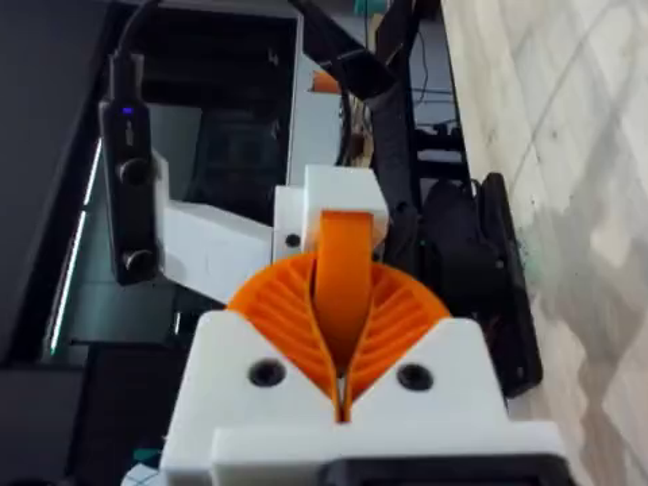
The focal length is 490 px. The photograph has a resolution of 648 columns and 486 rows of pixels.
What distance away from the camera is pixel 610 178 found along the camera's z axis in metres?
0.299

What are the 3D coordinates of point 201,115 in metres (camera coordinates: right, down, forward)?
(-0.768, -0.804, 3.099)

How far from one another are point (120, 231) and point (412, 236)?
204 millimetres

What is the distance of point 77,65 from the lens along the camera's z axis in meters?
2.812

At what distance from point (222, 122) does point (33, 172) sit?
1.089 m

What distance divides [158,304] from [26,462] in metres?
1.560

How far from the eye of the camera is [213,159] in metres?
3.059

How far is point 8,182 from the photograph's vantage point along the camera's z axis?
2.463 meters

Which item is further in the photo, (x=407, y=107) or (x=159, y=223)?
(x=407, y=107)

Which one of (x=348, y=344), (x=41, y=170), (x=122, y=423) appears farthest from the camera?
(x=41, y=170)

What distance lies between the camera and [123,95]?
27.4 centimetres

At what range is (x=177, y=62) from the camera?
282.5cm

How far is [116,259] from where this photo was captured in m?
0.320

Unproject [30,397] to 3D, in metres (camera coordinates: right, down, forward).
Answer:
(-1.144, 0.602, 1.946)

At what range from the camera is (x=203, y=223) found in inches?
12.00

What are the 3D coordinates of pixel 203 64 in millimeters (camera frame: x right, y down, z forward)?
(-696, -1032, 2833)

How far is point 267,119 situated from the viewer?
297.0cm

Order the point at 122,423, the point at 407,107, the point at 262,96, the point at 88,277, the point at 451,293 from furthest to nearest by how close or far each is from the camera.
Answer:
the point at 88,277 → the point at 262,96 → the point at 122,423 → the point at 407,107 → the point at 451,293

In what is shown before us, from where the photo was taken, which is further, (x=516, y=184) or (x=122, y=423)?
(x=122, y=423)

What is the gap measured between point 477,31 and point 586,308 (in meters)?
0.358

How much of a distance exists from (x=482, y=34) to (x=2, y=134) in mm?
2781

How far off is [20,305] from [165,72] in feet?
4.782

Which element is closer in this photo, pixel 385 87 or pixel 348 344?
pixel 348 344
